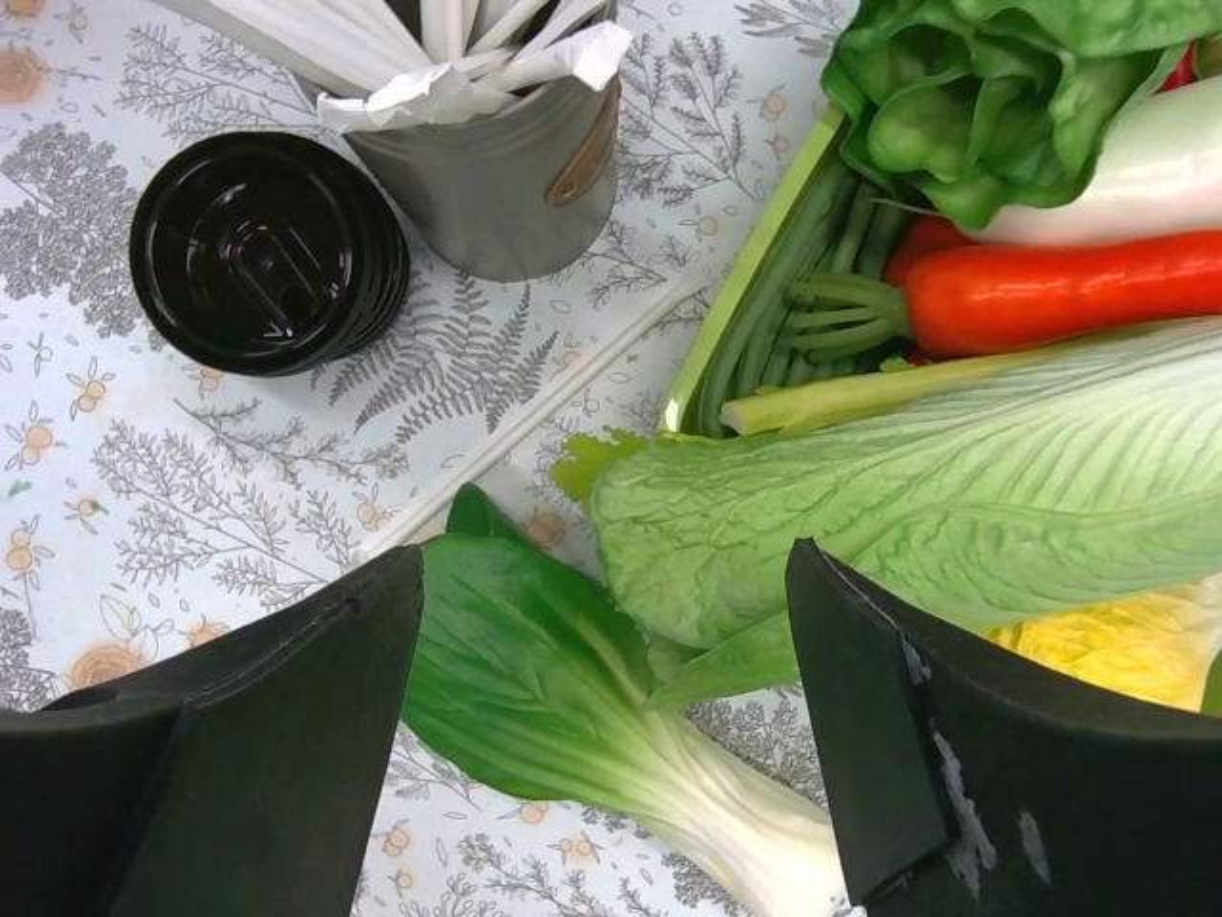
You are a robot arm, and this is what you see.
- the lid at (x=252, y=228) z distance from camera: 291 mm
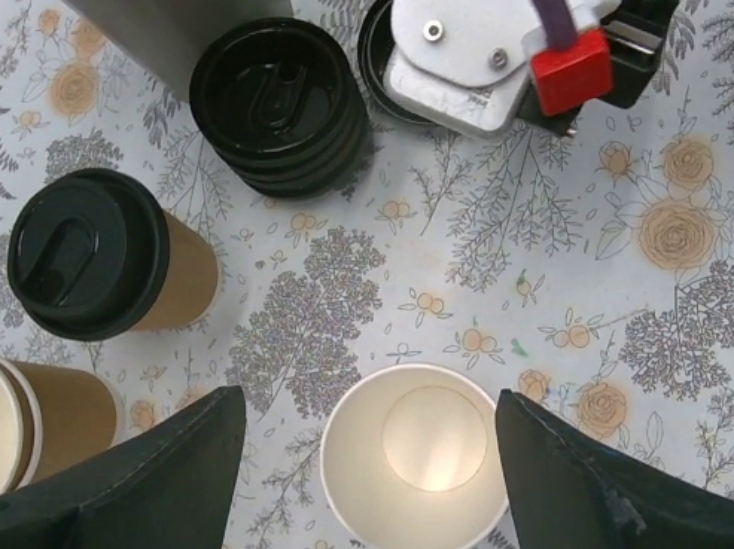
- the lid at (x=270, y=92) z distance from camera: 332 mm
